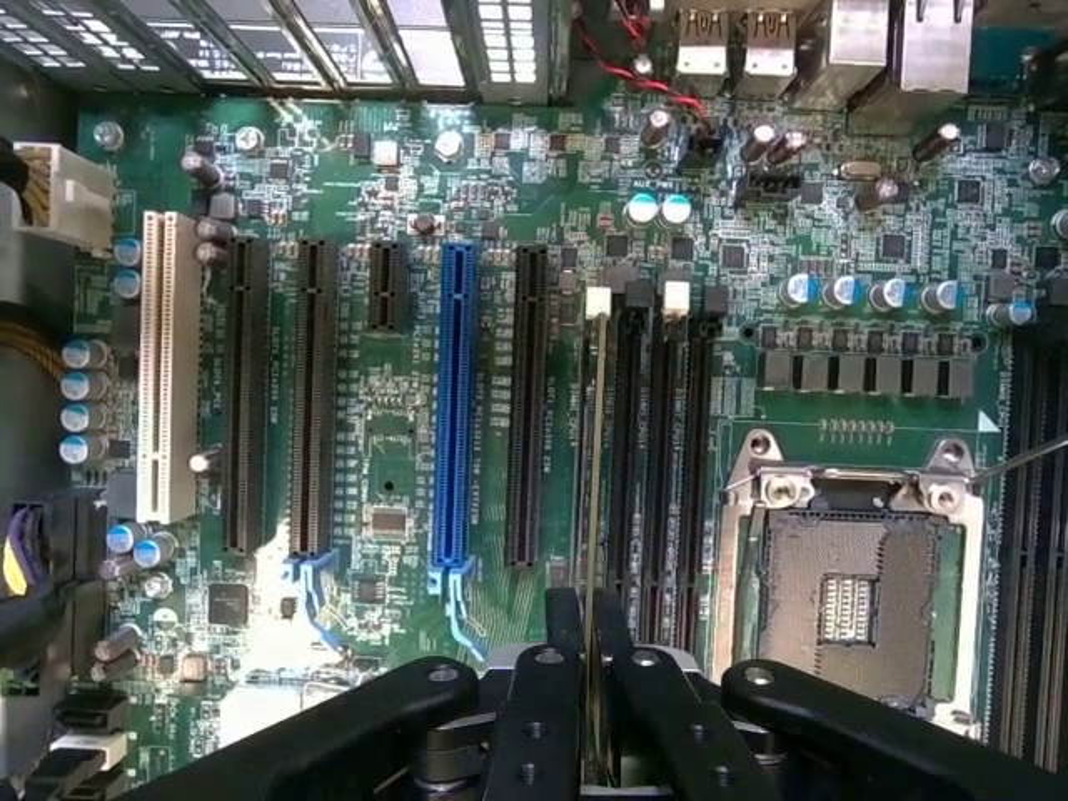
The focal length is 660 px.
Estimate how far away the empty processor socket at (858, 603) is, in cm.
19.3
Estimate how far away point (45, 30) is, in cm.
15.9
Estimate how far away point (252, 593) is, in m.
0.195
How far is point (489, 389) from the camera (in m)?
0.192
